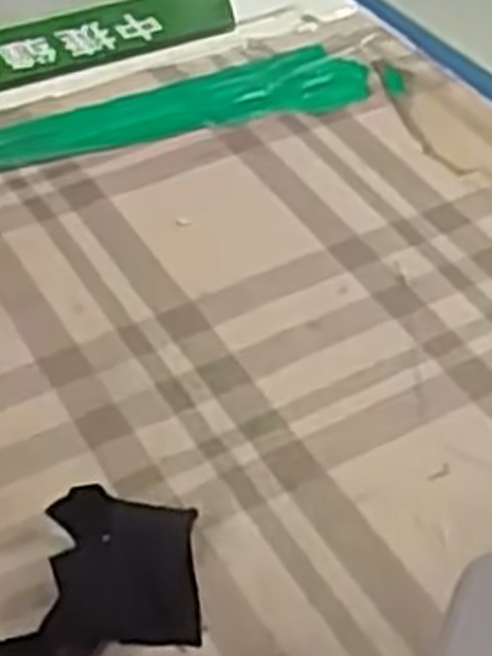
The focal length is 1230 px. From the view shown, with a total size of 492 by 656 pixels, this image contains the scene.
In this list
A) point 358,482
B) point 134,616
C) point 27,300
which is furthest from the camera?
point 27,300

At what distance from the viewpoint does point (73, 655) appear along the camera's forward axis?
443 millimetres

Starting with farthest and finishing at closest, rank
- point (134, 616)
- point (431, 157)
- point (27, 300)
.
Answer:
1. point (431, 157)
2. point (27, 300)
3. point (134, 616)

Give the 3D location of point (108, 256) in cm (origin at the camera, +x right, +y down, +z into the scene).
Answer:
(-6.8, -3.5, 61.0)

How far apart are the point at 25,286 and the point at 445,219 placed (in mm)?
224

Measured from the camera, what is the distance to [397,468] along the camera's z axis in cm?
52.9

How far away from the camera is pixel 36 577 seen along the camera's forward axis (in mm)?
472

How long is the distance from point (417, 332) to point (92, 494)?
0.621ft

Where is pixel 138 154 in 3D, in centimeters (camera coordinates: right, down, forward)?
(-5.9, -9.5, 66.9)

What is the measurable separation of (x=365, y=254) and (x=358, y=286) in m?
0.026

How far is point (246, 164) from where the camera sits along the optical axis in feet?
2.234

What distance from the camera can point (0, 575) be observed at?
0.473m

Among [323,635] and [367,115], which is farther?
[367,115]

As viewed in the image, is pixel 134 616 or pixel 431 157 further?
pixel 431 157

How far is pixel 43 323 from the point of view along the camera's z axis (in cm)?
57.1

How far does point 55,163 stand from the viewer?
2.162 feet

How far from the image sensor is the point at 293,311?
0.589m

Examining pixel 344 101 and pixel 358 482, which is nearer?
pixel 358 482

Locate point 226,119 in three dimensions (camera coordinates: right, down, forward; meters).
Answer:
(-0.011, -0.121, 0.709)

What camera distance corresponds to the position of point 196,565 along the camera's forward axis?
0.485 metres

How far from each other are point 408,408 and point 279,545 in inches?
3.77

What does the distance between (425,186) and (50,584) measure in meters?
0.316
